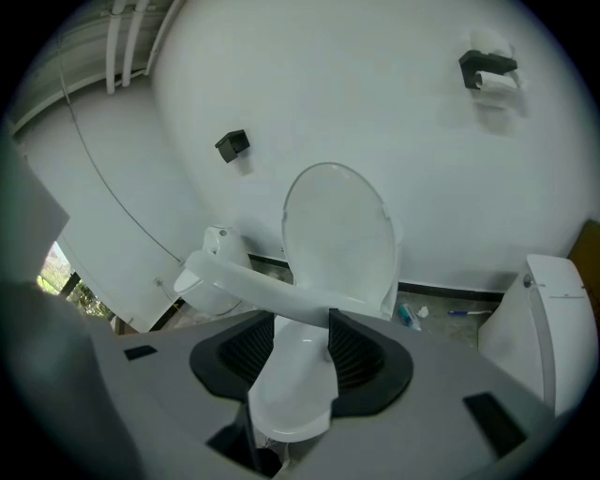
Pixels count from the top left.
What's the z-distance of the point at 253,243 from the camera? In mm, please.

1328 millimetres

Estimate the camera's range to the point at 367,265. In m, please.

0.356 metres

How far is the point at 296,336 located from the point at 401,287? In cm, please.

68.5 centimetres

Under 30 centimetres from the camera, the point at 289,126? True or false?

false

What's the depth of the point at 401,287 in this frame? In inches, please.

28.7 inches

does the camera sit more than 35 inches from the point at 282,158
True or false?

false

